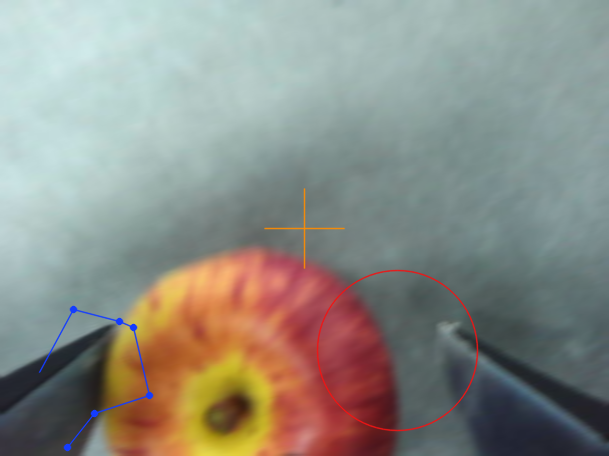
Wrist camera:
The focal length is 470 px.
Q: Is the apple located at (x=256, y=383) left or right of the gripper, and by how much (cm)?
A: 0.6 left
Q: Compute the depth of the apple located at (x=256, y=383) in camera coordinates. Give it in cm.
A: 9.9
